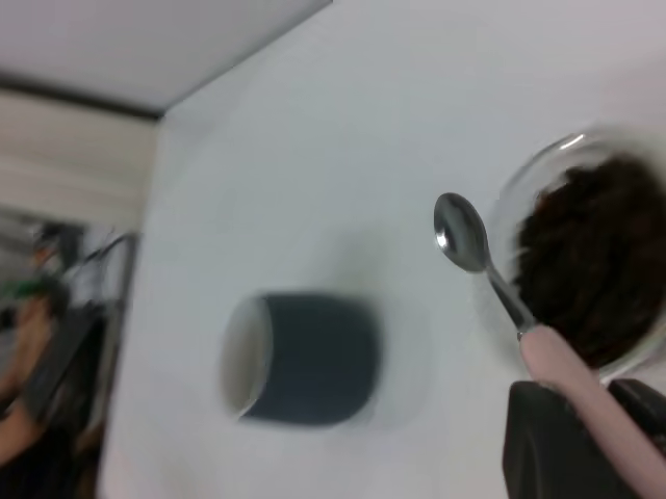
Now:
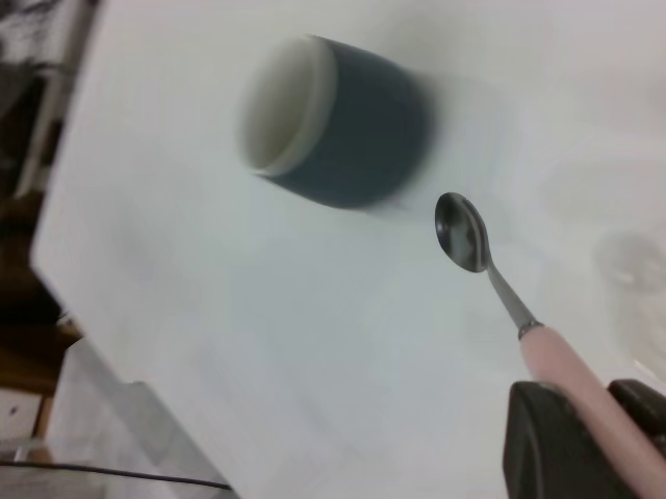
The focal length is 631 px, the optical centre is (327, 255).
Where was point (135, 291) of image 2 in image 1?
out of view
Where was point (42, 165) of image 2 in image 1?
[109, 395]
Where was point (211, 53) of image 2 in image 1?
[216, 291]
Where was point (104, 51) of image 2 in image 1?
[140, 295]
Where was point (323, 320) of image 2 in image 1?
out of view
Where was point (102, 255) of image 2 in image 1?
[152, 485]
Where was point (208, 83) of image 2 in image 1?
[217, 317]
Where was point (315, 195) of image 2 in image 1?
[287, 423]
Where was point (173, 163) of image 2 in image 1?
[198, 391]
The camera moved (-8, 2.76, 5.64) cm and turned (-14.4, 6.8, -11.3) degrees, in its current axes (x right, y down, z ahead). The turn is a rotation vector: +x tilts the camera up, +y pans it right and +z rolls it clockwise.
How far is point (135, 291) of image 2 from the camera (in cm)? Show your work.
In image 1: out of view, so can't triangulate
Depth ≈ 65.2 cm
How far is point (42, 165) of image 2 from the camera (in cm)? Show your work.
In image 1: (109, 395)
Lens distortion: small
Corrected for the turn = (109, 395) rotated by (14.4, -6.8, 11.3) degrees = (17, 184)
Disparity in x = 17 - 42 = -25 px
Pixels from centre = 17 - 327 = -310 px
Depth = (focal length × move right - pixels from centre × move ahead) / disparity = (631 × (-8) - (-310) × 5.64) / (-25) = (-5048 - (-1748.4)) / (-25) = -3299.6 / (-25) = 132.0 cm
